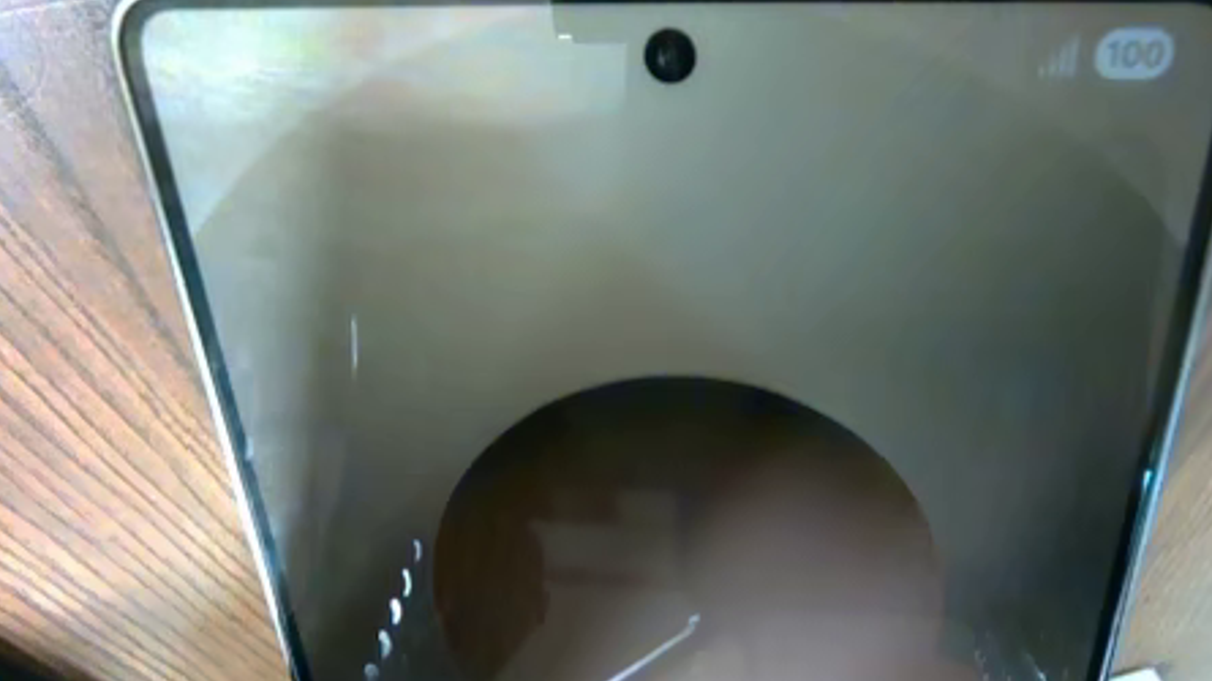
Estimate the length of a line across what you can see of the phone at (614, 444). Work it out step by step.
True size ~ 7.9 cm
Edge pixels: (225, 442), (1167, 447)
Apparent size = sqrt((1167 - 225)**2 + (447 - 442)**2) = 942 px
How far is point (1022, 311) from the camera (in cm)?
6.9
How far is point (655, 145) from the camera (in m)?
0.06
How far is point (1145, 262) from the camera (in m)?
0.07
